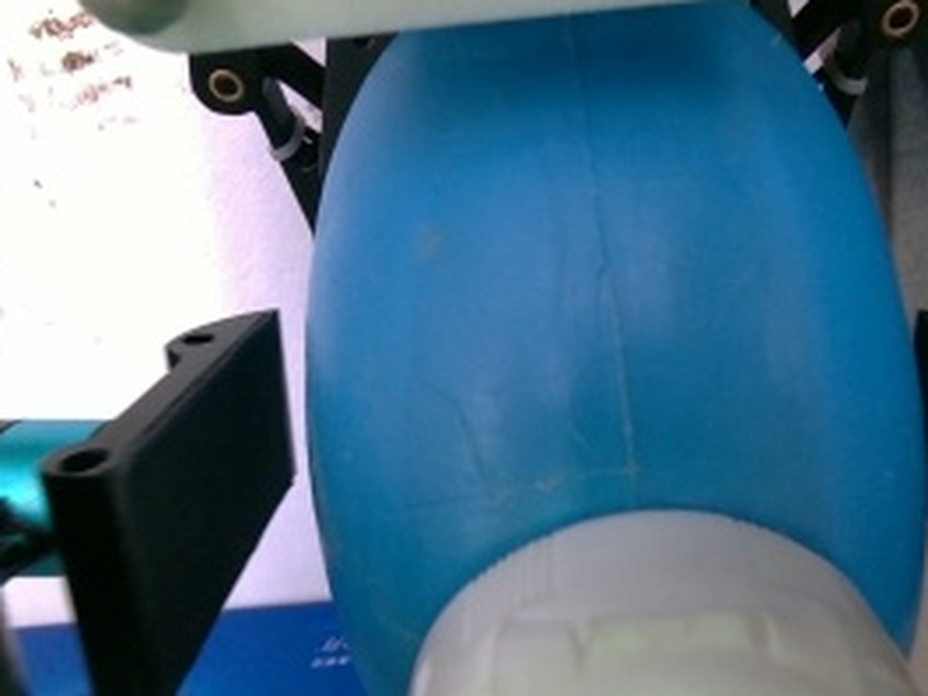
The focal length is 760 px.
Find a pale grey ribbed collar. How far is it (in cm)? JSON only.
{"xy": [656, 652], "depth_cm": 5.4}
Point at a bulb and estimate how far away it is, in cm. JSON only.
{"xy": [607, 337], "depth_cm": 6.9}
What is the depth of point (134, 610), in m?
0.073
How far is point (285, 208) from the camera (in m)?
0.262
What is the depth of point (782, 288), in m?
0.071
